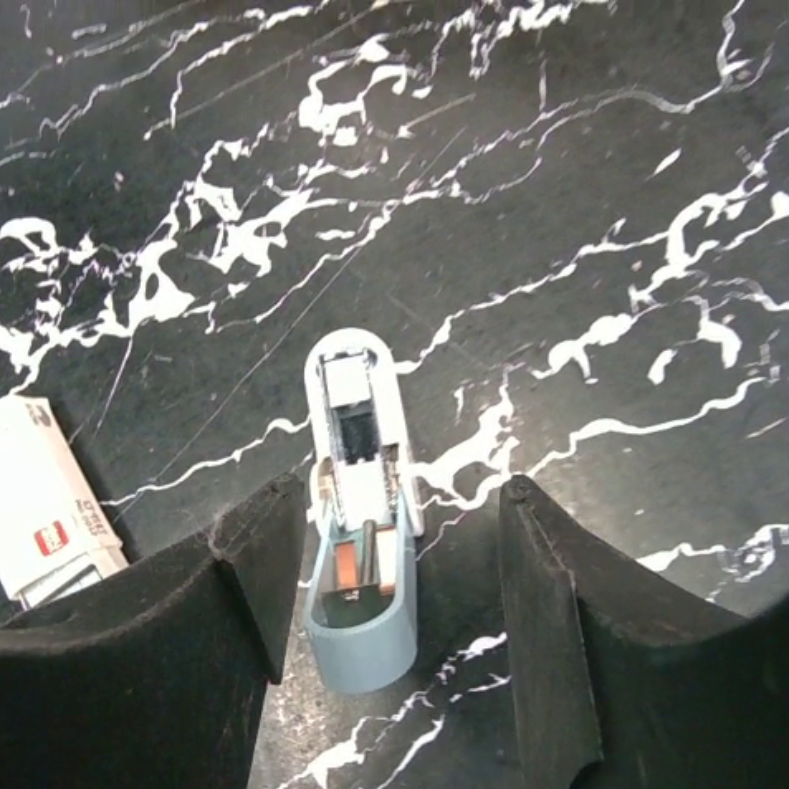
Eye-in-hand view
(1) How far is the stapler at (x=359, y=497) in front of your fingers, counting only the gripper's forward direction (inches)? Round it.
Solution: ~1 in
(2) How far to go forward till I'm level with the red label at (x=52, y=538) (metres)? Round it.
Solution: ~0.02 m
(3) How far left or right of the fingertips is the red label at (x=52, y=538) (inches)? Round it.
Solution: 4 in to the left
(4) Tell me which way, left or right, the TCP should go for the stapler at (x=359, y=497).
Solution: left
